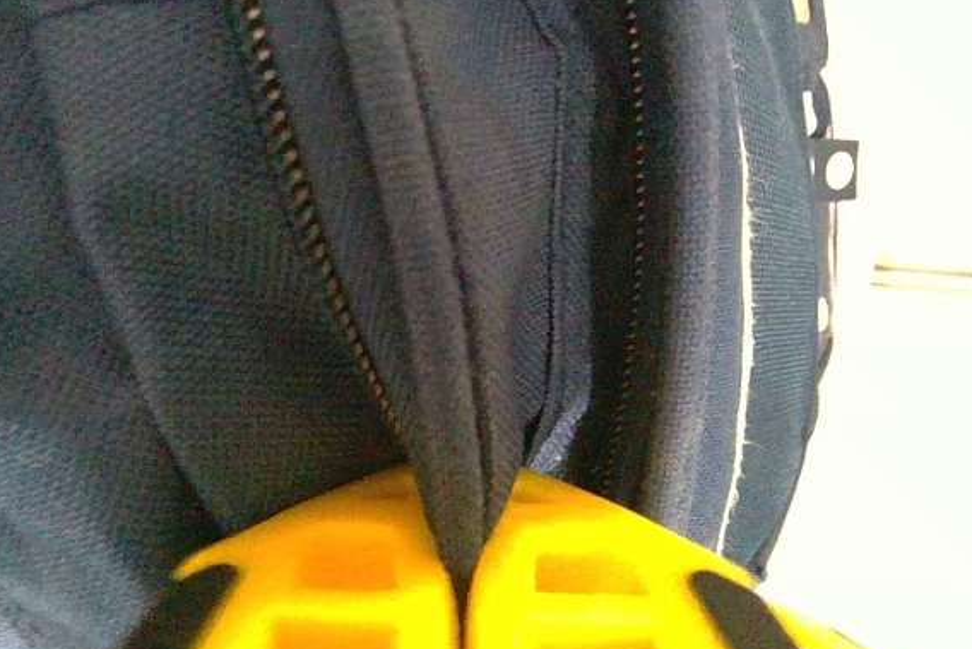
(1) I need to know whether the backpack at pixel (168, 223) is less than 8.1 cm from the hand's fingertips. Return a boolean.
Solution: true
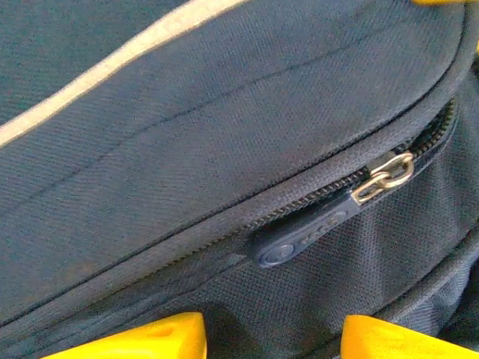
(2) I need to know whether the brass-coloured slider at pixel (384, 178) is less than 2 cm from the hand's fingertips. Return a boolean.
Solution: false
